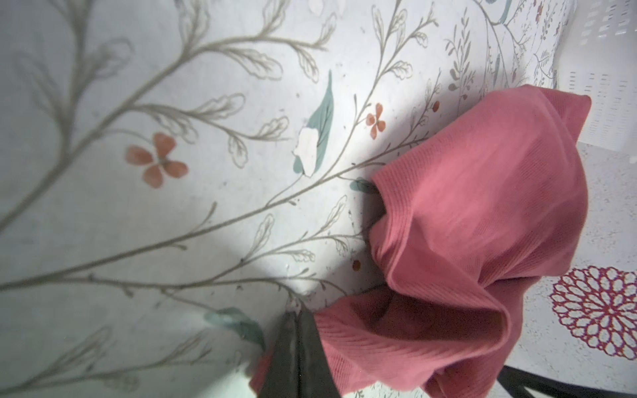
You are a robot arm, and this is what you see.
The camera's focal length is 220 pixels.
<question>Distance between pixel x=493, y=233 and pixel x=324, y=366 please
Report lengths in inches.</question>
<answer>6.7 inches</answer>
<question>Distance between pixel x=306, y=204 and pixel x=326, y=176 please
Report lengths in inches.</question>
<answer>0.5 inches</answer>
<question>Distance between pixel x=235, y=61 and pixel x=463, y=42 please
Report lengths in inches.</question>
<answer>5.8 inches</answer>
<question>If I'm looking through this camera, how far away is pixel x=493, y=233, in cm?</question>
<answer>16.4 centimeters</answer>
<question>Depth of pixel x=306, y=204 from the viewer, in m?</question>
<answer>0.088 meters</answer>
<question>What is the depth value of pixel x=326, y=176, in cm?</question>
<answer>9.0 centimeters</answer>
